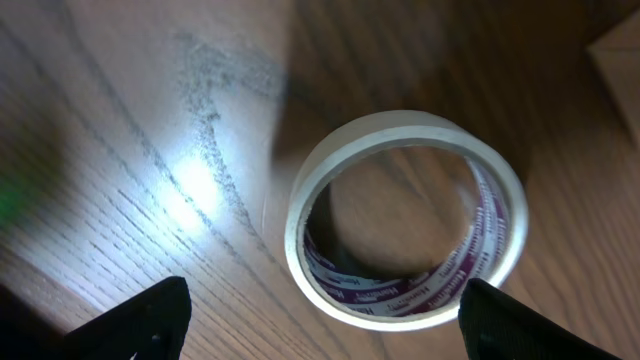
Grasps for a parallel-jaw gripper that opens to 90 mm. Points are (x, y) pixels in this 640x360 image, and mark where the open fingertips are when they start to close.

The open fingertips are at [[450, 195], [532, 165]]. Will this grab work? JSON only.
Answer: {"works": true}

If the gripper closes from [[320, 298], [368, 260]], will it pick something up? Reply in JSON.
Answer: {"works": true}

